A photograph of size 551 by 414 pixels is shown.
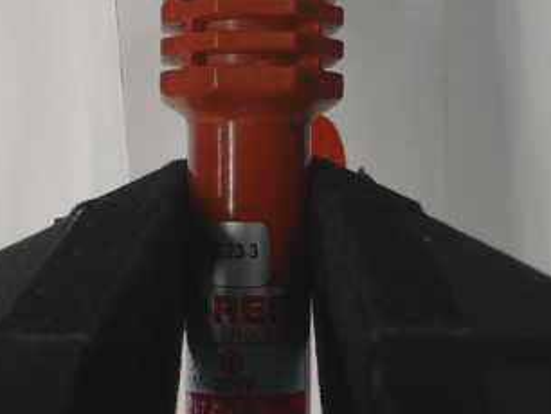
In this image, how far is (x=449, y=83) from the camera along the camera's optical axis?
0.752ft

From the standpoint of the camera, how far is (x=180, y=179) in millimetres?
150

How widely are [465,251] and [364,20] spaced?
0.116 meters

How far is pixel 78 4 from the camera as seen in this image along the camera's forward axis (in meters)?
0.220

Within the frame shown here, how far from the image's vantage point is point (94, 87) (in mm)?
225

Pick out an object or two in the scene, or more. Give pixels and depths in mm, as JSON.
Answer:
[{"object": "iron", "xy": [247, 177], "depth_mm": 148}]

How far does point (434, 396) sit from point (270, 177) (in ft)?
0.244

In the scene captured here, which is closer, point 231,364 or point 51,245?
point 51,245

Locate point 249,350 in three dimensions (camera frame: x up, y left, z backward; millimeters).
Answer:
(-18, 3, -147)

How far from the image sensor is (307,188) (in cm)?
15.3

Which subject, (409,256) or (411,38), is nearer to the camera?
(409,256)

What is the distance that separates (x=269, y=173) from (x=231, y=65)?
15 millimetres

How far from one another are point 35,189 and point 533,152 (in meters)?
0.099

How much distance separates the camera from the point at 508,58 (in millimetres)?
229

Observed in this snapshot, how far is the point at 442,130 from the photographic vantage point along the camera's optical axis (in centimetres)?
22.8

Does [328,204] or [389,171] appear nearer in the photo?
[328,204]

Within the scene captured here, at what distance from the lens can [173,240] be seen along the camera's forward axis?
0.447ft

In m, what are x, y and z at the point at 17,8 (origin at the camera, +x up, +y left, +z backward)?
(0.038, 0.049, -0.220)
